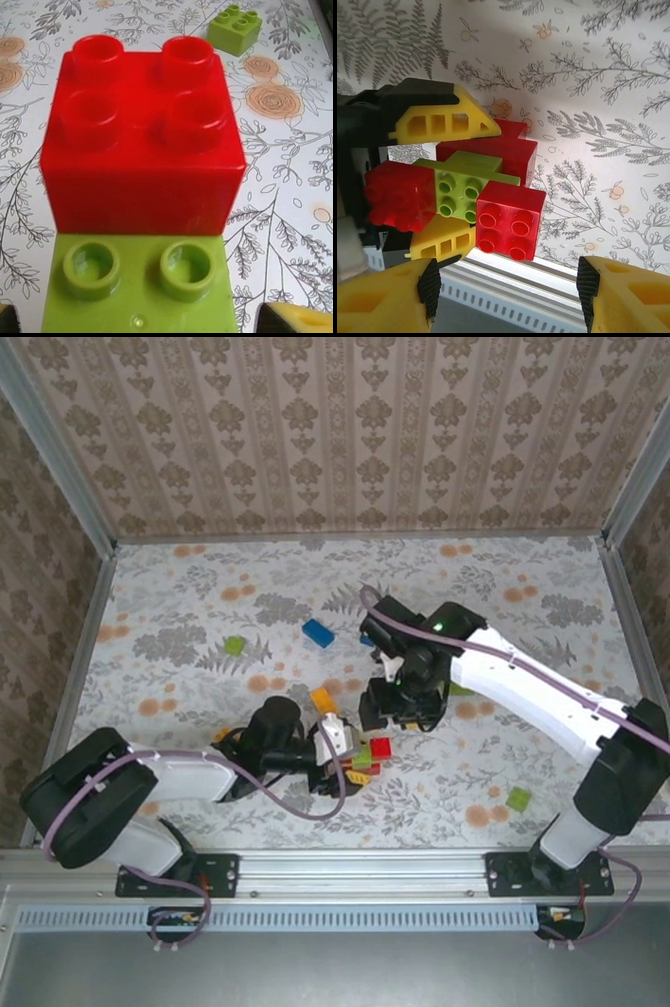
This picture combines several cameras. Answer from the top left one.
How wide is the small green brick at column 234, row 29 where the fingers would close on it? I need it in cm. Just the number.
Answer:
4.0
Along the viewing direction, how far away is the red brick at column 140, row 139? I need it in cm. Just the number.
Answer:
6.3
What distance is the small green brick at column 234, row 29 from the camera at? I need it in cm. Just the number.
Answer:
28.3
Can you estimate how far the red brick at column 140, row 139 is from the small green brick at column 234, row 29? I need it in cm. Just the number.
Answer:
25.9
